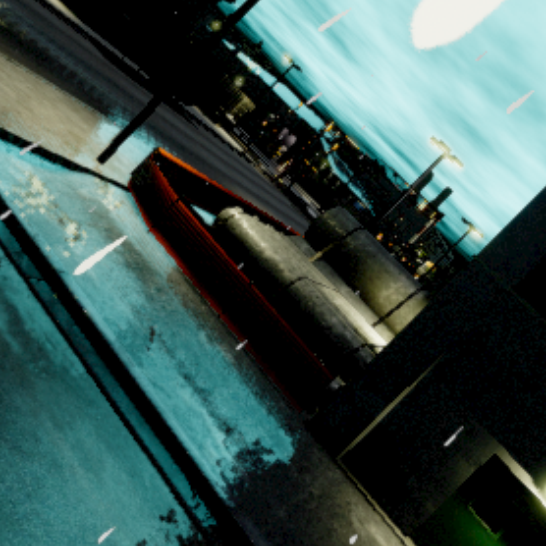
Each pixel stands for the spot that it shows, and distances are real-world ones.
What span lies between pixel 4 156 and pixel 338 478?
9597mm

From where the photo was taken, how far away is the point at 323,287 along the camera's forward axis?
17.9m

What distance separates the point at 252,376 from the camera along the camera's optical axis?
44.7 ft

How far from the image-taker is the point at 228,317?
48.9 ft

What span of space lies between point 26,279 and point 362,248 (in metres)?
13.9

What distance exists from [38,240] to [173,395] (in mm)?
3354

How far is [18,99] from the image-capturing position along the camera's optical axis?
1598cm

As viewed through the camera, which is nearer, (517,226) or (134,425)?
(134,425)

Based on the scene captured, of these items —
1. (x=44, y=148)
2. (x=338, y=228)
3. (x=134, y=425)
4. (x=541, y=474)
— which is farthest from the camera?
(x=338, y=228)

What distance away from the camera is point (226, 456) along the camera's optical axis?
1070 cm

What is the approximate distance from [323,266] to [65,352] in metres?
13.4

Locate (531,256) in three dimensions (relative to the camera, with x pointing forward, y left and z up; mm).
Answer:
(12383, -5311, 355)

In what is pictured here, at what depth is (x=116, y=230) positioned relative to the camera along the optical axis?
1439 centimetres

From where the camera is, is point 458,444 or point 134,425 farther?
point 458,444

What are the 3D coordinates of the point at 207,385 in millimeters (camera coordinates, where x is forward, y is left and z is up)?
(12168, 1171, -2087)

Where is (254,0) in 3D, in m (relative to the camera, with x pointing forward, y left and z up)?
(16.01, 0.43, 7.09)

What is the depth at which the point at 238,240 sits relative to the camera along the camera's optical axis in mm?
16409

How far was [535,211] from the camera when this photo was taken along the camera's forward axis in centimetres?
1247

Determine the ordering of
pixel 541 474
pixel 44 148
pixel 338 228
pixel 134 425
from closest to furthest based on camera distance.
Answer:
pixel 134 425
pixel 541 474
pixel 44 148
pixel 338 228

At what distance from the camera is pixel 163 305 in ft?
43.5

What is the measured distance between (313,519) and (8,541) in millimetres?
6227

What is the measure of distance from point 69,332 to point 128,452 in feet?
6.80
